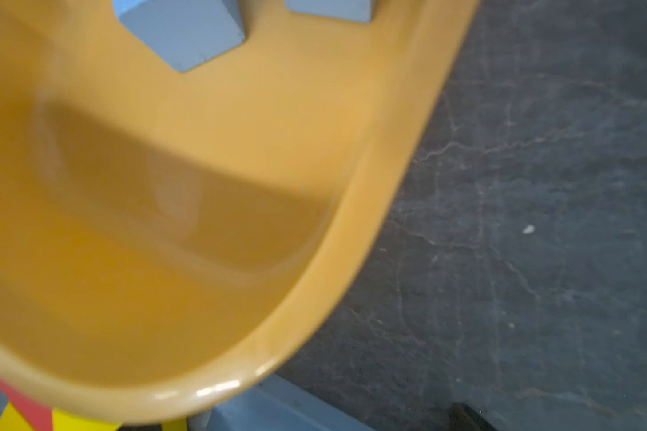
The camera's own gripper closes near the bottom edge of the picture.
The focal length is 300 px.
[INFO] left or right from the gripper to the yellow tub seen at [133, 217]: left
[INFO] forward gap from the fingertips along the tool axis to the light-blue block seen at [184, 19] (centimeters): 5
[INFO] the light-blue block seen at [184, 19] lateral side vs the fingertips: left
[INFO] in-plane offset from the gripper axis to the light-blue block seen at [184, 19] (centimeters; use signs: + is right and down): -4, -11
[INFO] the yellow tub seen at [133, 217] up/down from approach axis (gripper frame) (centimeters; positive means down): -5
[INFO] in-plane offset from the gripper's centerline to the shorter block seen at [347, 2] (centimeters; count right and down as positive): 1, -11
